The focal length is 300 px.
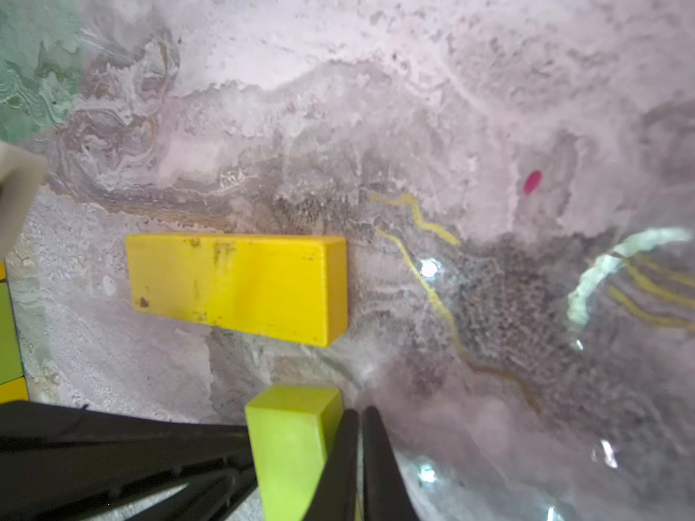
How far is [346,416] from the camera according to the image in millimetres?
94

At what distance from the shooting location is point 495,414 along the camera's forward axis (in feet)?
0.27

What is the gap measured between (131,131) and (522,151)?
0.15 m

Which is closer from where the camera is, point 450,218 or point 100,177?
point 450,218

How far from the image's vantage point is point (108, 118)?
136 millimetres

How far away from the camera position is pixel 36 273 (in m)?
0.18

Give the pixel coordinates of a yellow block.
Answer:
(236, 287)

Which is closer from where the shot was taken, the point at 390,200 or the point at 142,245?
the point at 390,200

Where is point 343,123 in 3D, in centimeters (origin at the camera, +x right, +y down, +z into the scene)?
(-0.1, -3.8, 8.9)

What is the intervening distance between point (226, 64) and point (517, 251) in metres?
0.11

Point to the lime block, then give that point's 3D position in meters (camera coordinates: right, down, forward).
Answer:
[291,451], at (-0.017, 0.055, 0.094)

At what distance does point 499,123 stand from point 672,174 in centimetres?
3.6

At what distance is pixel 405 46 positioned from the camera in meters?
0.08

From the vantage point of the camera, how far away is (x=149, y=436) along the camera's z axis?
3.74 inches

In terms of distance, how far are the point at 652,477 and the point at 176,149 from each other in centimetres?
17.3

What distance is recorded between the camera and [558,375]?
73mm

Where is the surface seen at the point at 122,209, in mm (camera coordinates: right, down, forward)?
(-103, -22, 140)

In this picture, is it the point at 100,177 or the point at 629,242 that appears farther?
the point at 100,177

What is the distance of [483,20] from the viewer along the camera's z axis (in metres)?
0.07
